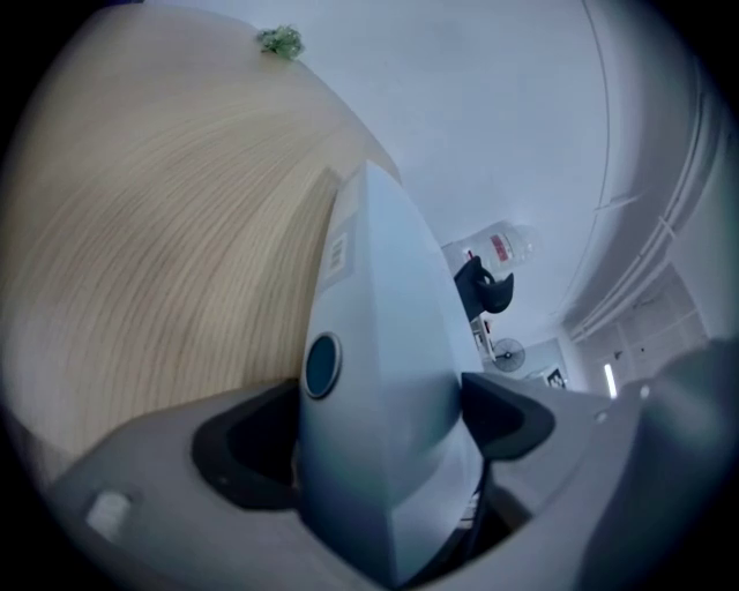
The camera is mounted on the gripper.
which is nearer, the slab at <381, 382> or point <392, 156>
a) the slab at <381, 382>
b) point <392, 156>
a
